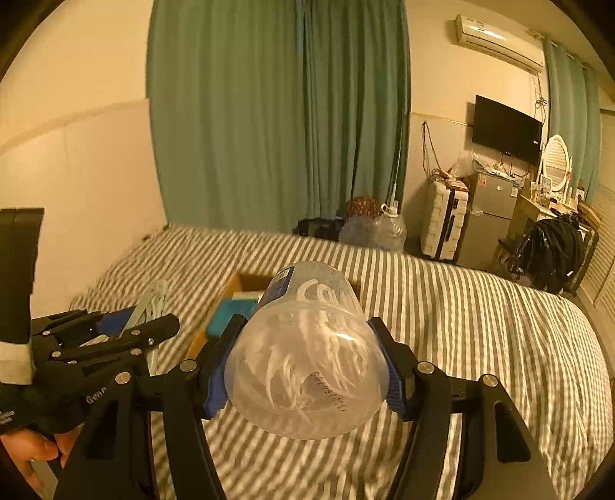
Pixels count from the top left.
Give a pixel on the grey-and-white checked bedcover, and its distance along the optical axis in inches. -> column 480, row 308, 15 inches
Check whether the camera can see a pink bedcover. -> No.
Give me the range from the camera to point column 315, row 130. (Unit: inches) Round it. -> 76 inches.
